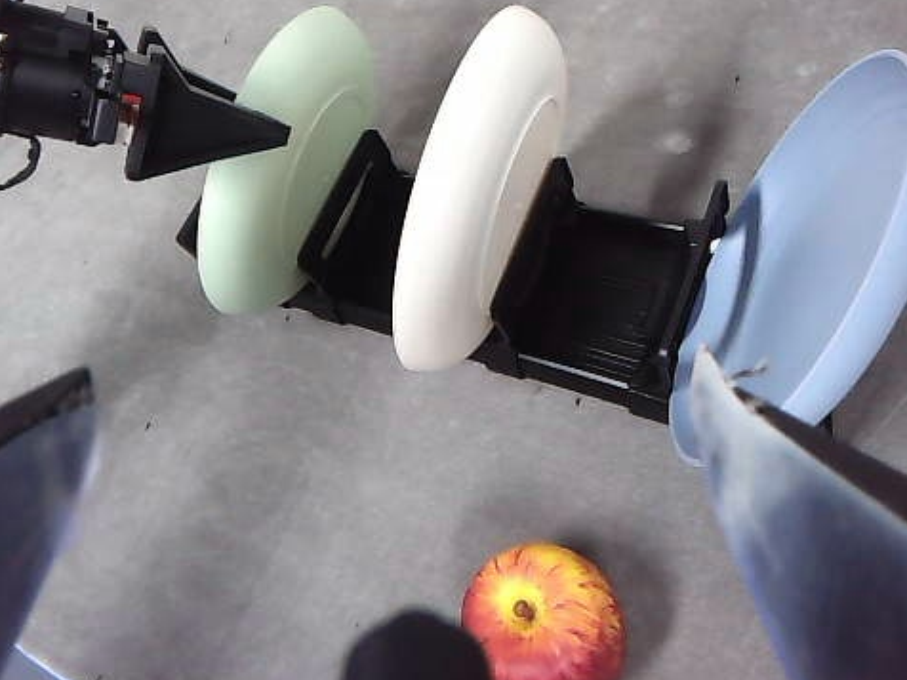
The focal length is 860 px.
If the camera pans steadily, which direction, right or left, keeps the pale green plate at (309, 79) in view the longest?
left

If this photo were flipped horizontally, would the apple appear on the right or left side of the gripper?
left

